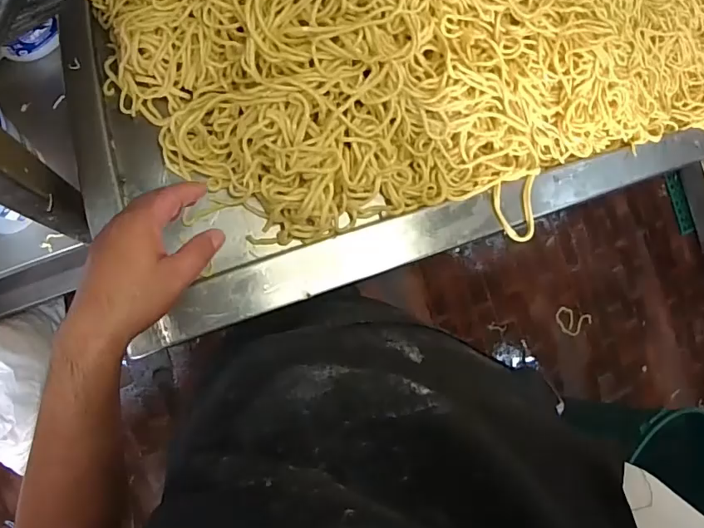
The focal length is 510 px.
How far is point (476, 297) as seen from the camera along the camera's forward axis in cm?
143.2

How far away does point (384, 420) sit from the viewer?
27.5 cm

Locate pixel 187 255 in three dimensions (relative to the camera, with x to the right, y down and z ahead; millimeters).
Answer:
(-126, -6, 379)

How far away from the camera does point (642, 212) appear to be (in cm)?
159.3

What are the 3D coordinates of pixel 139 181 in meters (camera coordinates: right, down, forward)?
(-0.233, -0.088, 0.520)

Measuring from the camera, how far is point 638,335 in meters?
1.564

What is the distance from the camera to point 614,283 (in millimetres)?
1552

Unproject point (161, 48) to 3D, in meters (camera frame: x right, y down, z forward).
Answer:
(-0.212, -0.229, 0.494)

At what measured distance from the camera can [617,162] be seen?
25.04 inches

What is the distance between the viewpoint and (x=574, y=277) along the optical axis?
152.5cm

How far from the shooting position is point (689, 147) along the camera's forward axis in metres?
0.680

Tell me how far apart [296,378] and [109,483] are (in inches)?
6.39

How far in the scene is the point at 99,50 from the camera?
504mm
